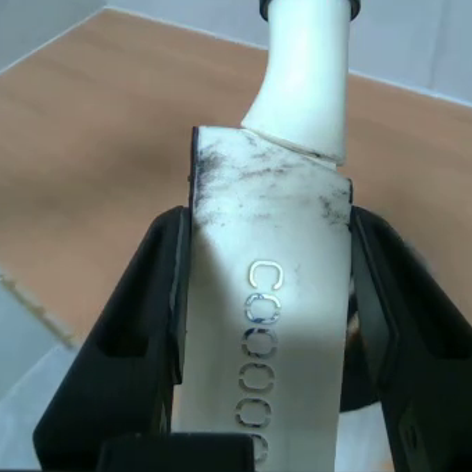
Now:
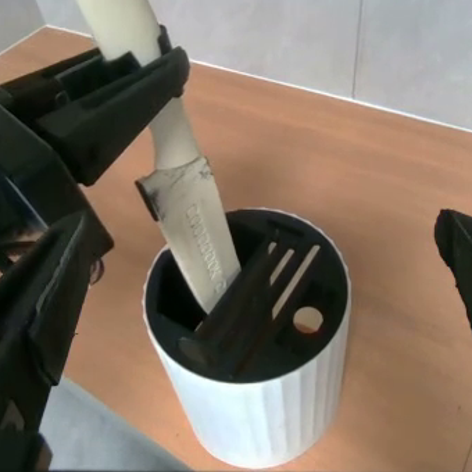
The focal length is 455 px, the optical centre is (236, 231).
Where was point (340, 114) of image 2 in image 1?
[416, 107]
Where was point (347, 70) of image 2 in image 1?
[427, 59]
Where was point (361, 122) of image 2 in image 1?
[439, 117]
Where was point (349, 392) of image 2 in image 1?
hidden
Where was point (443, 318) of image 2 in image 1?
out of view
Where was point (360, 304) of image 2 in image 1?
hidden
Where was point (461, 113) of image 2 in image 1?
out of view
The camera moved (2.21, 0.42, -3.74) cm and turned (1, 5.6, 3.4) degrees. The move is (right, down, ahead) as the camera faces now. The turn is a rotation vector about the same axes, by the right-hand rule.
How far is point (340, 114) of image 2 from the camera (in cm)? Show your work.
In image 1: (416, 107)
Lens distortion: small
Corrected for the turn = (416, 107) rotated by (-1, -5.6, -3.4) degrees = (359, 111)
Parallax in x = 359 - 340 = 19 px
Pixels from centre = 359 - 236 = 123 px
Depth = (focal length * move right - pixels from centre * move ahead) / parallax = (455 * 2.21 - 123 * (-3.74)) / 19 = (1005.55 - (-460.02)) / 19 = 1465.57 / 19 = 77.1 cm
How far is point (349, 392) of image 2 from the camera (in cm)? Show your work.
In image 1: hidden, so can't triangulate
Depth by eye ~ 47.4 cm
